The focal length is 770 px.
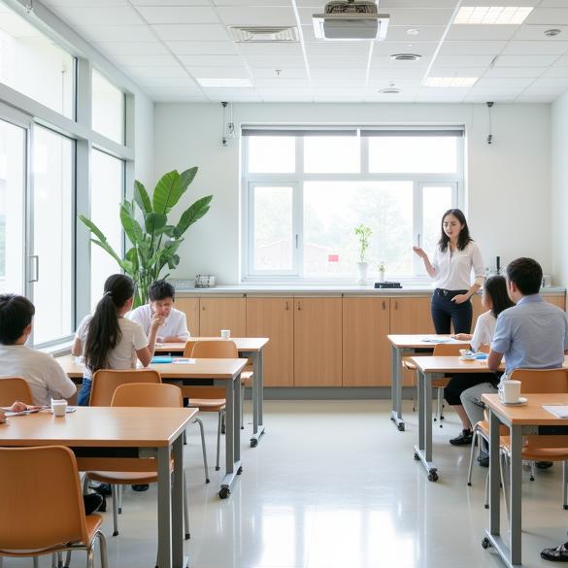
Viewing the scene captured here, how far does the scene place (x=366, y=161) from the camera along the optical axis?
9340mm

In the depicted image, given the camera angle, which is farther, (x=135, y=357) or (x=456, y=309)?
(x=456, y=309)

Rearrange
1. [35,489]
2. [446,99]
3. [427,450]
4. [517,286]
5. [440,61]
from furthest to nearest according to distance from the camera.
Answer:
[446,99], [440,61], [427,450], [517,286], [35,489]

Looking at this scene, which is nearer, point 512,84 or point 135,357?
point 135,357

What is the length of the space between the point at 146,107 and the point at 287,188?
1881 millimetres

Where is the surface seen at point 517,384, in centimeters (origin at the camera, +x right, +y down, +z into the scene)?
(112, 48, 364)

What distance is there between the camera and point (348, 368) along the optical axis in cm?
849

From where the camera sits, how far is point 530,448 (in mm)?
3995

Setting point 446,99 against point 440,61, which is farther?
point 446,99

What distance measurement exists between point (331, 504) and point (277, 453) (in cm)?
138

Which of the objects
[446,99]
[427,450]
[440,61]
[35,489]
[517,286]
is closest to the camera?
[35,489]

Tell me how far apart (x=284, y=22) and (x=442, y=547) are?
4.15m

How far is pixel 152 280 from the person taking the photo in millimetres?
7760

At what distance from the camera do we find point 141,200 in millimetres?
7684

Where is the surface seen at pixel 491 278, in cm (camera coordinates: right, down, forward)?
(144, -4, 525)

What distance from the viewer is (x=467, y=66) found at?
7.31 m

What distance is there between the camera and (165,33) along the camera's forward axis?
6528mm

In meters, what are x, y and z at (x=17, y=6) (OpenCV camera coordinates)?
(-1.84, -1.94, 5.57)

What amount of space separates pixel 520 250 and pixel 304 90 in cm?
316

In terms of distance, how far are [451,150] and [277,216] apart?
2275mm

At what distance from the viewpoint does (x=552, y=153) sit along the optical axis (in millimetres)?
8843

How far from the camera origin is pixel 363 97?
8.84 metres

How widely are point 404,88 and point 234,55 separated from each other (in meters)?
2.12
